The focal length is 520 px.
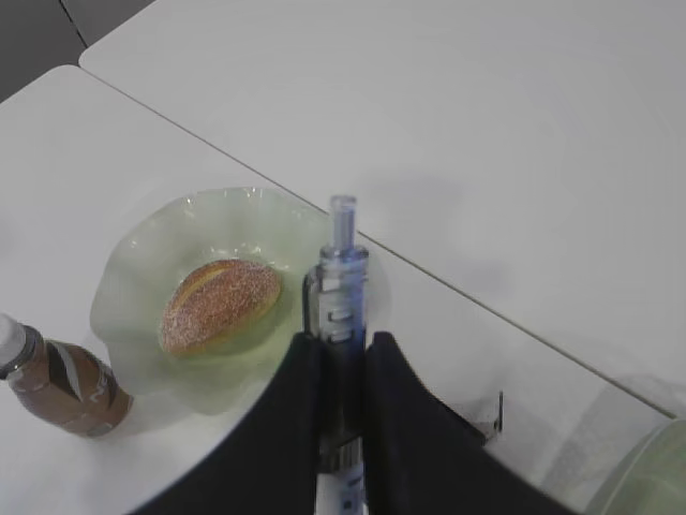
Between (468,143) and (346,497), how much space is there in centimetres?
53.2

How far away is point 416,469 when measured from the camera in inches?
2.69

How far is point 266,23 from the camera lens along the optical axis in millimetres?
757

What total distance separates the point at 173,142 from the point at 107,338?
283mm

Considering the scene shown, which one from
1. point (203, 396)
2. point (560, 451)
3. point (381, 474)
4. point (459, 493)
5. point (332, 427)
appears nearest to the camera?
point (459, 493)

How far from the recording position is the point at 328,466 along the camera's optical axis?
0.114m

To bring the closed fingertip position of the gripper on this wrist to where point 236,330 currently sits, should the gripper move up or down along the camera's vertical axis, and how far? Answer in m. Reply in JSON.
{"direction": "down", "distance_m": 0.056}

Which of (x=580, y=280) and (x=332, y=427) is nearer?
(x=332, y=427)

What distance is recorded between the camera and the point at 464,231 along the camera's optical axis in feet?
1.768

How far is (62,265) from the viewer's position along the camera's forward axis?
55.7 centimetres

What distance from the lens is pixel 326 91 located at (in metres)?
0.670

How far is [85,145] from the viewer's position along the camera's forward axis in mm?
654

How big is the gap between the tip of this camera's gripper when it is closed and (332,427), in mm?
18

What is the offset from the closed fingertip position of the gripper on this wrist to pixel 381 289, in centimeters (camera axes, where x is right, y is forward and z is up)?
(3.7, 39.0, -2.6)

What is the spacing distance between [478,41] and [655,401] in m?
0.477

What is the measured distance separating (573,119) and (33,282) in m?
0.616

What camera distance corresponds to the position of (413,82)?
2.184 feet

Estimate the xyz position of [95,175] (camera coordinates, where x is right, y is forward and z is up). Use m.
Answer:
(-0.293, 0.624, 0.072)

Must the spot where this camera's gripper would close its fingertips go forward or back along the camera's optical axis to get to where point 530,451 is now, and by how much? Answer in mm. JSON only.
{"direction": "forward", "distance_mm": 300}

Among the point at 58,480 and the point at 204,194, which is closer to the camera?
the point at 58,480

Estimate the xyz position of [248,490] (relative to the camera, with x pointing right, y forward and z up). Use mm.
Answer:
(-12, 64, -31)

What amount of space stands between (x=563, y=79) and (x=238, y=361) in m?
0.501

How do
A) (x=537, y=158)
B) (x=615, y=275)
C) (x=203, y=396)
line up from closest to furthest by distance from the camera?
1. (x=203, y=396)
2. (x=615, y=275)
3. (x=537, y=158)

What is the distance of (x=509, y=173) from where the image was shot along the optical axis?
574 mm

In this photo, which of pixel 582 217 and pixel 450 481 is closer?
pixel 450 481

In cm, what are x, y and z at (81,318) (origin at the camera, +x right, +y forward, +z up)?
(-25.7, 52.0, -8.0)

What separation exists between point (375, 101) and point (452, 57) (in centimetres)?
12.4
